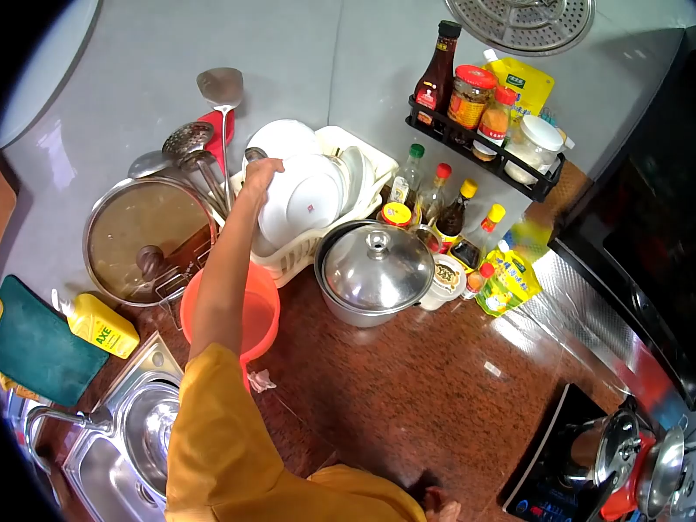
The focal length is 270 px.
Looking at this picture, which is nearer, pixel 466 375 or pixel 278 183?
pixel 278 183

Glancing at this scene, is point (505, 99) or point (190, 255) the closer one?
point (505, 99)

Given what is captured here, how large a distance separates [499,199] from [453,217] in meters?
0.11

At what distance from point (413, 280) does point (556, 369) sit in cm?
55.0

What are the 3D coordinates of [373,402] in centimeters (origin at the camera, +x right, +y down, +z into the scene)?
(4.6, 29.3, 49.7)

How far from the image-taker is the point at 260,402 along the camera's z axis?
47.8cm

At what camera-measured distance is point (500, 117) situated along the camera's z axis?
308mm

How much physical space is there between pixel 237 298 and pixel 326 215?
0.33 m

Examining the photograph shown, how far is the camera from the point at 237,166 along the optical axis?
1.885 ft

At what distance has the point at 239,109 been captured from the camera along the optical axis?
0.48 m

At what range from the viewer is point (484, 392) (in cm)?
51.4

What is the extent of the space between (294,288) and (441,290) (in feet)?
1.10

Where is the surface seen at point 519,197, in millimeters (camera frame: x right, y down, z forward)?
(349, -136, 460)

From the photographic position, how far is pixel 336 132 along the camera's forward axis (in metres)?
0.72

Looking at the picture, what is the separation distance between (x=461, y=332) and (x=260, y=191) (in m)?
0.54

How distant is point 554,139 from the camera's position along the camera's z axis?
11.01 inches

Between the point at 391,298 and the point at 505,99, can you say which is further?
the point at 391,298

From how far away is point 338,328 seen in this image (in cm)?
58.6

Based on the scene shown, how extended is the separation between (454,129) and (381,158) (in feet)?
1.06

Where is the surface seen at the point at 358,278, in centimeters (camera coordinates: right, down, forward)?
(1.9, 3.2, 50.2)

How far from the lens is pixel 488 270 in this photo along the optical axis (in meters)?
0.54

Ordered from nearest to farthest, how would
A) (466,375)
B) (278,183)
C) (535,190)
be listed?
(535,190), (278,183), (466,375)

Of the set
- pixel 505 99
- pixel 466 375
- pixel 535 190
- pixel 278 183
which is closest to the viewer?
pixel 505 99
